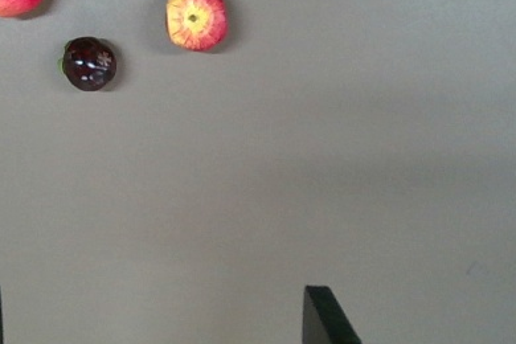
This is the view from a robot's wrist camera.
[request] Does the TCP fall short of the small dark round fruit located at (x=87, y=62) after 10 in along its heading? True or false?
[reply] True
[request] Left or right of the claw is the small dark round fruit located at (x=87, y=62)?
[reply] Left
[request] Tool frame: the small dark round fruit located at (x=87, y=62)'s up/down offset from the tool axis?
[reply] Up 3.4 in
